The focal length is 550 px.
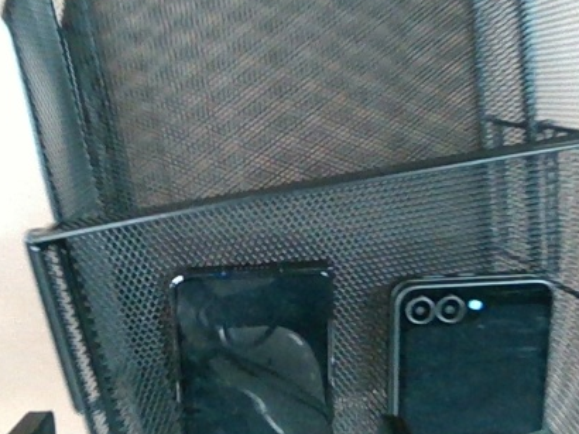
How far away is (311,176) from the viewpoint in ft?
1.206

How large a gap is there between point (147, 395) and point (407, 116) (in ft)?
0.774

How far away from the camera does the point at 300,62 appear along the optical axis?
351 mm

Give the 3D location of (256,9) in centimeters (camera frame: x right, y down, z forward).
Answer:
(-2.1, -12.9, 34.1)

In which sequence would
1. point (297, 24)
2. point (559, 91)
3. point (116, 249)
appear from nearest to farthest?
point (116, 249), point (559, 91), point (297, 24)

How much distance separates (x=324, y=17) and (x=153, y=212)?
203 millimetres

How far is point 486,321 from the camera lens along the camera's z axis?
245 millimetres

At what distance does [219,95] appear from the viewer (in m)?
0.350

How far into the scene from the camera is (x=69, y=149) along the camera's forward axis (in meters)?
0.255

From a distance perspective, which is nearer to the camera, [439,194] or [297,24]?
[439,194]

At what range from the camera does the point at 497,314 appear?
24.4 cm

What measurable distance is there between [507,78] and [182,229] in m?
0.216

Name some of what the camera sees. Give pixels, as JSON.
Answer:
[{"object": "black wire-mesh metal basket", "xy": [269, 101]}]

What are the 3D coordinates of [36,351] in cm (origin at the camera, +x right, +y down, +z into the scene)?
(-17.9, 9.5, 37.2)

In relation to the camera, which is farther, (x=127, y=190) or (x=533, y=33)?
(x=127, y=190)

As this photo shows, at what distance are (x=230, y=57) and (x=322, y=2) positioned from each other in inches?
2.61

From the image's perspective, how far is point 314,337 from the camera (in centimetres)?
24.4

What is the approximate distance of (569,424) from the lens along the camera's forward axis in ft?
1.002
